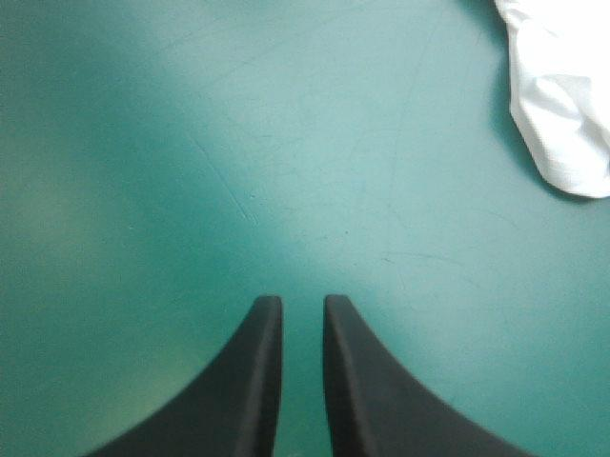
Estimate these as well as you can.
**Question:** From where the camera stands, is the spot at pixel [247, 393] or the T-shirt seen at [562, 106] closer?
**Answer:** The spot at pixel [247, 393].

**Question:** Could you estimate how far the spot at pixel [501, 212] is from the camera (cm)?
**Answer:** 30.4 centimeters.

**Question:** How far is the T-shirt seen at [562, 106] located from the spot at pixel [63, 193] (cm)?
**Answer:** 34.5 centimeters.

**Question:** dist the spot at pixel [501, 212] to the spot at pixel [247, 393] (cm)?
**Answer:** 26.9 centimeters.

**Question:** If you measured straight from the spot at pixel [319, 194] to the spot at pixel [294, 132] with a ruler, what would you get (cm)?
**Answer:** 4.9 centimeters.

